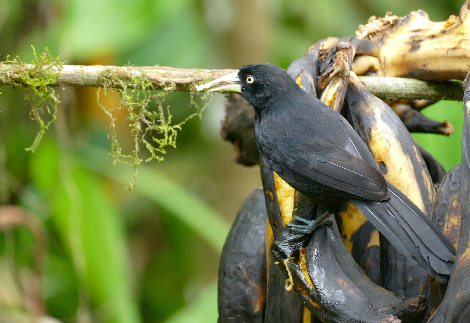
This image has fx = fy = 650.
Can you tell how far the black bird at pixel [331, 163] is from the camera?
Answer:
Approx. 514 millimetres.
how far is it the point at [362, 125] to the black bird at pixel [331, 163]
Answer:
Approx. 52 millimetres.
The point at [271, 99] — depth?
Answer:
Approx. 574 millimetres.
Distance of the point at [362, 125] from the lens?
Answer:
Approx. 543 millimetres.
